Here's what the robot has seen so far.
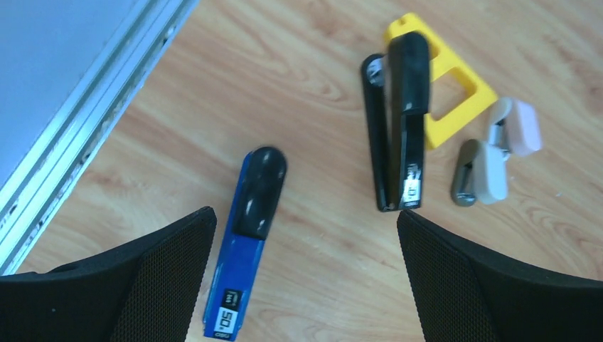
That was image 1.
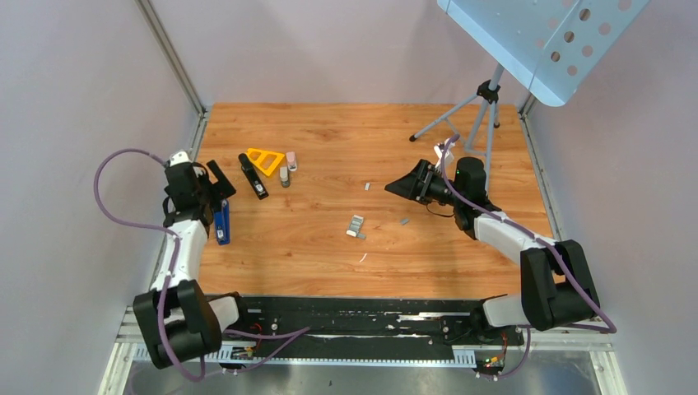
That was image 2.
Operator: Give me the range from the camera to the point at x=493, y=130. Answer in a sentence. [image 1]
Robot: From where the picture was taken, the point at x=493, y=130 is about 318mm away.
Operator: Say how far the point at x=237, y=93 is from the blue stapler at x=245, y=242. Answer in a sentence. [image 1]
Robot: The blue stapler at x=245, y=242 lies at a distance from the point at x=237, y=93 of about 135mm.
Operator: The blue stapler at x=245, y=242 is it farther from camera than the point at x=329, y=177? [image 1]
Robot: no
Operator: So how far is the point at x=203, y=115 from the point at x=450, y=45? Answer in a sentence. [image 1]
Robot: From the point at x=203, y=115 to the point at x=450, y=45 it is 266mm.
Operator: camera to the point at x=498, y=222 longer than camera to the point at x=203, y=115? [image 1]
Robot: yes
